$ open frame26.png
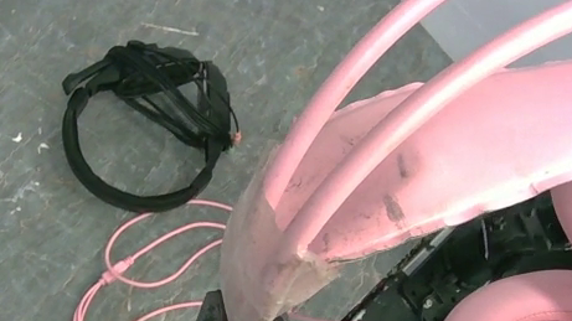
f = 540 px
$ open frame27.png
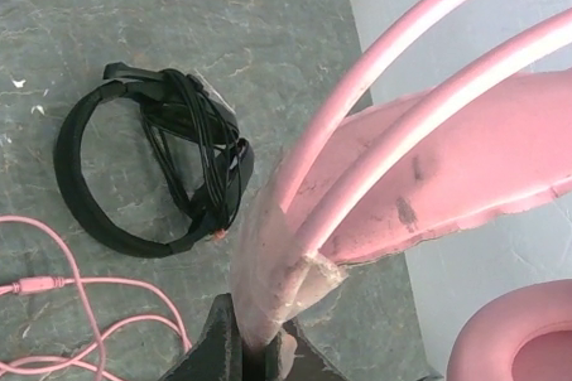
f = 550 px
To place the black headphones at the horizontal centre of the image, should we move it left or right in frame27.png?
right

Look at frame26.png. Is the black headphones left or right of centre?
left

